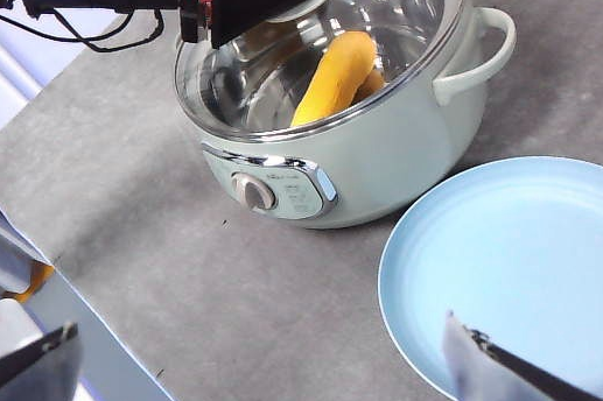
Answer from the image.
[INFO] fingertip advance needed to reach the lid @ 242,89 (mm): 390
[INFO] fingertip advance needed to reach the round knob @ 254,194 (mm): 279
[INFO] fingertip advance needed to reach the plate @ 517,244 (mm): 243
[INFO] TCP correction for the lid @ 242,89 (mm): left: 23, up: 23
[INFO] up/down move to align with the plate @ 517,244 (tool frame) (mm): down: 73
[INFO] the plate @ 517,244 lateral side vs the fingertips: right
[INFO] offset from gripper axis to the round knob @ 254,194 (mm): left: 10, down: 45
